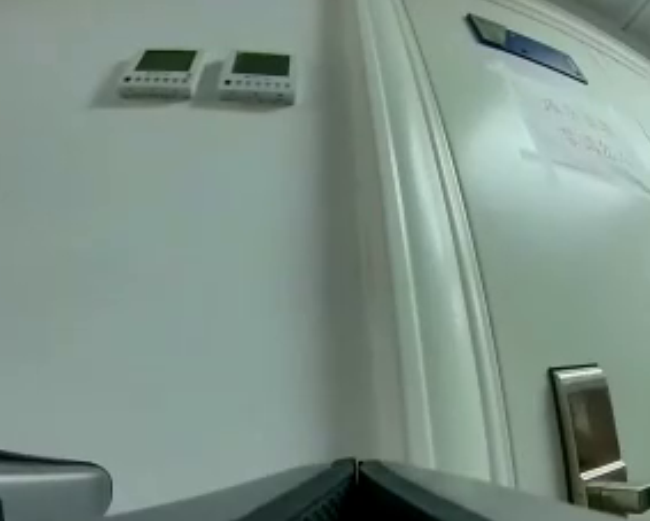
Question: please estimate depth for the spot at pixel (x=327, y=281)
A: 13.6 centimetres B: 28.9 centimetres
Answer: B: 28.9 centimetres

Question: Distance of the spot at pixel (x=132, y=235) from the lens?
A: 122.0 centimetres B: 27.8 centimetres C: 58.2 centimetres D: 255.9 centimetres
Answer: B: 27.8 centimetres

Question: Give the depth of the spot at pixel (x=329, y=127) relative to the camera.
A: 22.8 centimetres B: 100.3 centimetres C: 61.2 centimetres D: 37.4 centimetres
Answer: D: 37.4 centimetres

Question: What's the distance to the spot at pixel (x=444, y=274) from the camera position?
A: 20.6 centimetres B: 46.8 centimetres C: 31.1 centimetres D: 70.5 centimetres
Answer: C: 31.1 centimetres

